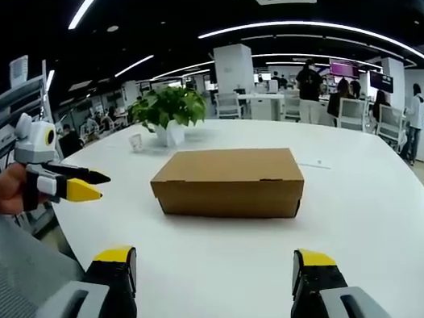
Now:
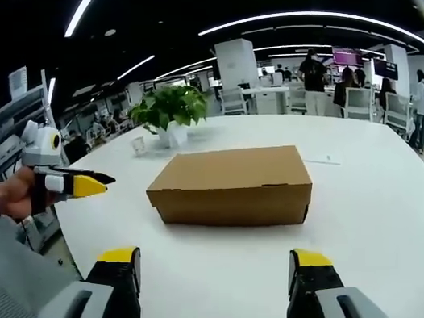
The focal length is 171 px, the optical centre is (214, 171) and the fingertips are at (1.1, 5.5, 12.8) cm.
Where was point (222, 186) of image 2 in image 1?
[223, 179]
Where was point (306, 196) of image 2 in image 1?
[298, 192]
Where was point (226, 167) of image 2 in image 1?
[226, 163]
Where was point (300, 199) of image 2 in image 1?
[293, 194]
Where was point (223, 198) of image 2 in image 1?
[224, 190]
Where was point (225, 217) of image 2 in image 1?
[224, 209]
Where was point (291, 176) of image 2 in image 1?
[286, 174]
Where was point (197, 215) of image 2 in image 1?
[197, 206]
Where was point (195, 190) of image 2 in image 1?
[198, 182]
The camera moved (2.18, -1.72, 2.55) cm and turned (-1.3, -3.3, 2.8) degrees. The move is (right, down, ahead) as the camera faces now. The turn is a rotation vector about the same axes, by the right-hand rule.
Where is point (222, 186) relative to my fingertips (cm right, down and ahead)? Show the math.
Same point in image 1: (223, 179)
Lens distortion: too large to triangulate
Depth ~ 27.6 cm
Right of the camera = (x - centre x) * depth / focal length = (222 - 214) * 27.6 / 171 = 1.3 cm
Down from the camera = (y - centre y) * depth / focal length = (186 - 171) * 27.6 / 171 = 2.4 cm
From the fingertips = (right, down, depth) - fingertips = (1.3, 2.4, 27.6) - (1.1, 5.5, 12.8) = (0.2, -3.1, 14.8) cm
Between the fingers? no
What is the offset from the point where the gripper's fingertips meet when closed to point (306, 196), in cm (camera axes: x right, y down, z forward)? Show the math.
Same point in image 1: (298, 192)
Lens distortion: too large to triangulate
Depth ~ 24.2 cm
Right of the camera ~ 14.8 cm
Down from the camera ~ 4.0 cm
From the fingertips = (right, down, depth) - fingertips = (14.8, 4.0, 24.2) - (1.1, 5.5, 12.8) = (13.7, -1.5, 11.4) cm
Between the fingers? no
